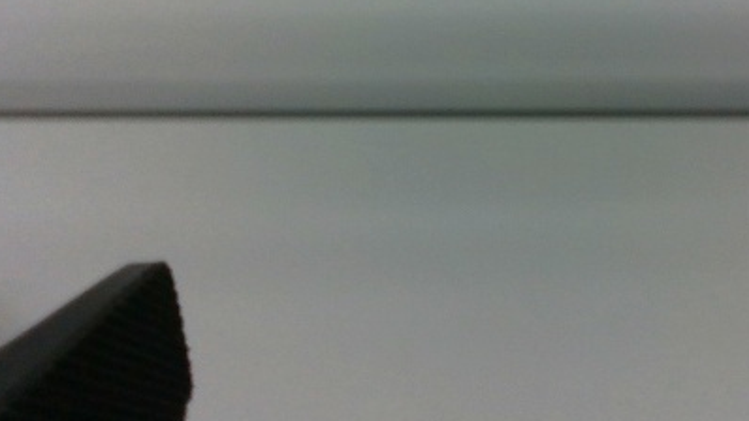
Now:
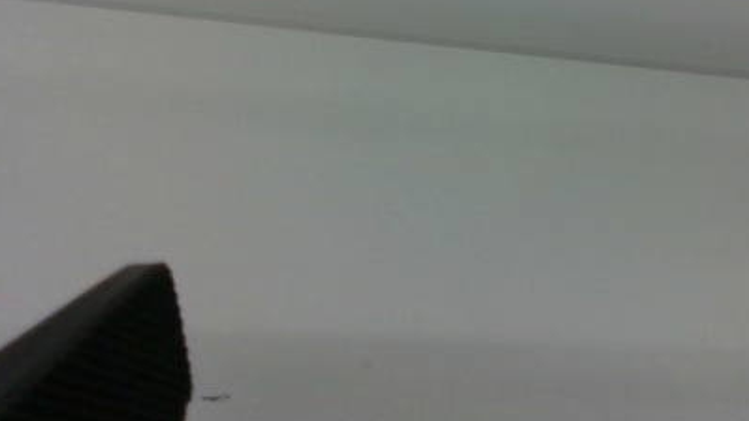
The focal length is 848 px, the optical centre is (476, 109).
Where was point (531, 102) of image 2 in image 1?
[613, 191]
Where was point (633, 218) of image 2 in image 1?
[717, 365]
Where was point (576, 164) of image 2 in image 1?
[659, 288]
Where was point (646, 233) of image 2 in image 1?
[730, 386]
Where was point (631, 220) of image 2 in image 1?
[715, 367]
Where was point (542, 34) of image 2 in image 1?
[627, 64]
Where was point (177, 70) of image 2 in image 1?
[261, 209]
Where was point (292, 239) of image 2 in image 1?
out of view
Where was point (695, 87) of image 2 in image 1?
out of view
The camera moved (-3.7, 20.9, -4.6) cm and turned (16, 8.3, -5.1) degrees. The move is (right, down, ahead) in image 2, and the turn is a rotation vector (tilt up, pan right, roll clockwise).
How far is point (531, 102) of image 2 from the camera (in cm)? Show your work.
In image 1: (613, 191)
Lens distortion: small
With the camera's turn undone = (613, 191) rotated by (-16, -8.3, 5.1) degrees = (474, 448)
Shift in y = 448 - 102 = 346 px
Pixels from centre = 448 - 109 = 339 px
Depth = (focal length * move down - pixels from centre * move ahead) / shift = (848 * 20.9 - 339 * (-4.6)) / 346 = (17723.2 - (-1559.4)) / 346 = 19282.6 / 346 = 55.7 cm
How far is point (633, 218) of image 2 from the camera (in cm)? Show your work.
In image 1: (717, 365)
Lens distortion: small
With the camera's turn undone = (717, 365) rotated by (-16, -8.3, 5.1) degrees = (575, 661)
Shift in y = 661 - 218 = 443 px
Pixels from centre = 661 - 109 = 552 px
Depth = (focal length * move down - pixels from centre * move ahead) / shift = (848 * 20.9 - 552 * (-4.6)) / 443 = (17723.2 - (-2539.2)) / 443 = 20262.4 / 443 = 45.7 cm
